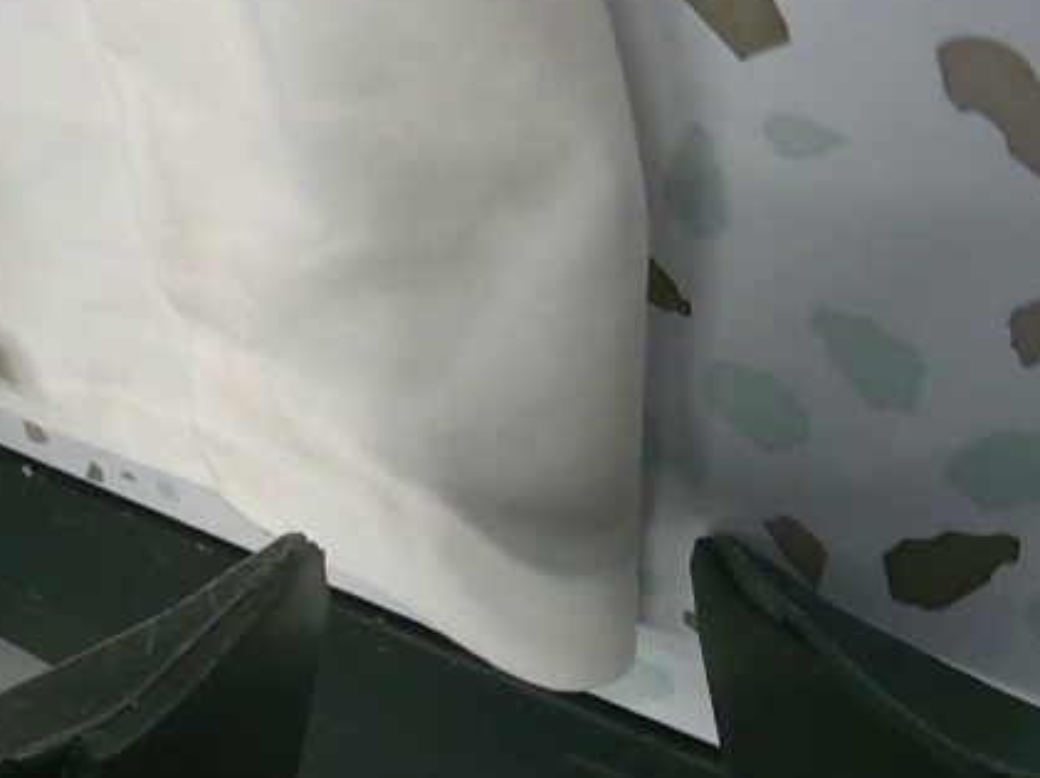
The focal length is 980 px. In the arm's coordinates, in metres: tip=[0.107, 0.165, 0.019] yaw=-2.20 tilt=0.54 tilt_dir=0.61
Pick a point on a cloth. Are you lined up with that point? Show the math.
Cloth: at (245, 109)
Spot straight below the gripper: (522, 529)
Error right in the picture: about -0.043 m
Error up in the picture: about 0.059 m
Picture right, in the arm's axes = (cos(yaw), sin(yaw)) = (cos(-2.20), sin(-2.20)) = (-0.589, -0.808)
Picture up, in the arm's axes = (-sin(yaw), cos(yaw)) = (0.808, -0.589)
Move = error right * picture right + error up * picture up = -0.043 * (-0.589, -0.808) + 0.059 * (0.808, -0.589) = (0.073, 0.000) m
New position = tip + move = (0.107, 0.165) + (0.073, 0.000) = (0.180, 0.165) m
Distance to move = sqrt(0.073^2 + 0.000^2) = 0.073 m
Lined up (within 0.02 m)? 0.073 >= 0.02, so no
